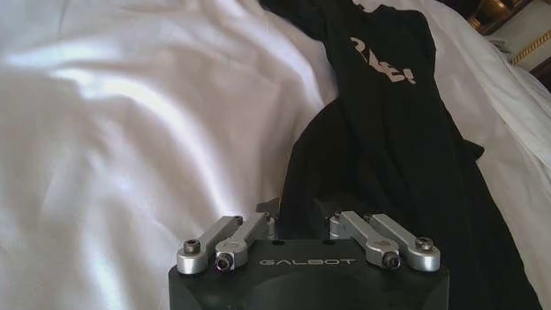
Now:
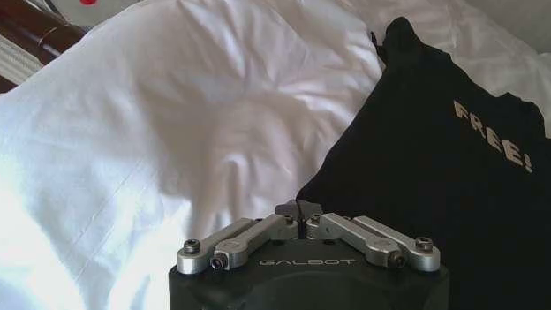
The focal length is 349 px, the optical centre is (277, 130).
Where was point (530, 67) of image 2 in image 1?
[403, 5]
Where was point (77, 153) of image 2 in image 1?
out of view
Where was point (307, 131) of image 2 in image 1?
[67, 157]
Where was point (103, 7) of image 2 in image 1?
out of view
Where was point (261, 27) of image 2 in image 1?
out of view
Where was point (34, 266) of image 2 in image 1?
out of view
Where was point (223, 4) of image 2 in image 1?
out of view
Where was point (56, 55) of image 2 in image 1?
out of view
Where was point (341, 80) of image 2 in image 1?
[157, 35]
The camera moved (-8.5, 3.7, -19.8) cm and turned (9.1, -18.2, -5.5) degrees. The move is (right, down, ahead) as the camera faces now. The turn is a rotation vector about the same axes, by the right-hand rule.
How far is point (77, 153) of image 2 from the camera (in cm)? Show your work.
Match in image 1: out of view, so can't triangulate
Estimated depth ≈ 23.4 cm
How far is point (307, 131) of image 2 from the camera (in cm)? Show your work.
Match in image 1: (67, 157)
Lens distortion: small
With the camera's turn undone = (67, 157) rotated by (-9.1, 18.2, 5.5) degrees = (191, 194)
Disparity in x = 191 − 307 = -116 px
Pixels from centre = 191 − 277 = -86 px
Depth = (focal length × move right − pixels from centre × move ahead) ÷ disparity = (349 × (-8.5) − (-86) × (-19.8)) ÷ (-116) = (-2966.5 − 1702.8) ÷ (-116) = -4669.3 ÷ (-116) = 40.3 cm
